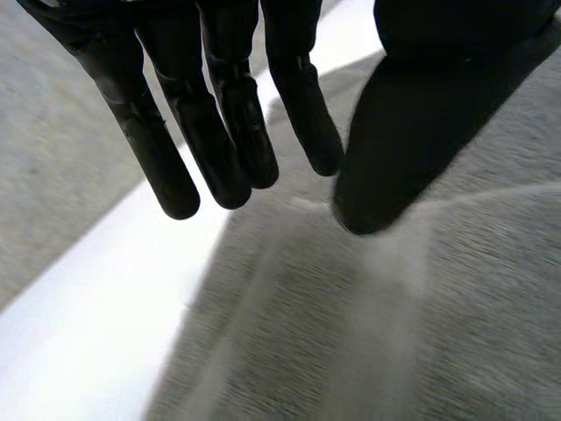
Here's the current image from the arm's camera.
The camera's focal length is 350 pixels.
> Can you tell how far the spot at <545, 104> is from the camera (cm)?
Around 19.0 cm
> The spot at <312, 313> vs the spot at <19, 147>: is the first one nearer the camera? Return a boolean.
True
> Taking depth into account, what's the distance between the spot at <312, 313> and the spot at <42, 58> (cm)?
Around 45.2 cm
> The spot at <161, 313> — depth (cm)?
Around 24.5 cm
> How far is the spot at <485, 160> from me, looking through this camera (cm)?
Around 18.6 cm
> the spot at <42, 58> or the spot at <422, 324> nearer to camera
The spot at <422, 324>
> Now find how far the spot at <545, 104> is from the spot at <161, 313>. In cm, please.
Around 27.4 cm
